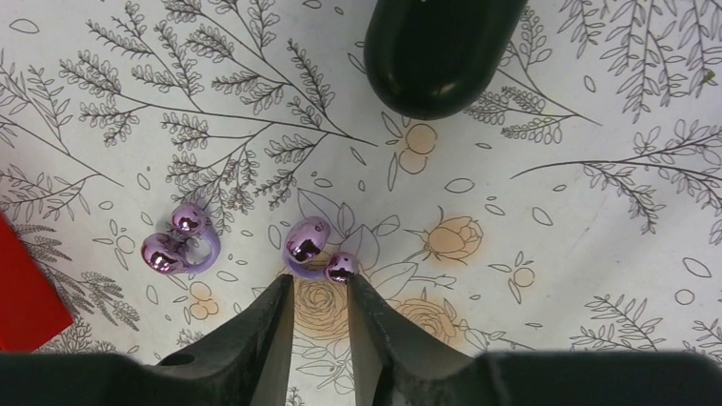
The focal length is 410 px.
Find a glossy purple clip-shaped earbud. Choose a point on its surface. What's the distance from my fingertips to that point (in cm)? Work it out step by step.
Where the fingertips would meet: pixel (319, 284), depth ≈ 14.9 cm
Glossy purple clip-shaped earbud: pixel (162, 247), depth ≈ 15.4 cm
Ahead = object depth - fingertip depth = 15.4 - 14.9 = 0.5 cm
Right of the fingertips ≈ -5.9 cm
Down from the fingertips ≈ -1.3 cm
Distance = √(ahead² + right² + down²) = √(0.5² + (-5.9)² + (-1.3)²) = 6.1 cm
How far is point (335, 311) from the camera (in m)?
0.167
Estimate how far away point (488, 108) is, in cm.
13.6
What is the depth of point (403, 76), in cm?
11.7
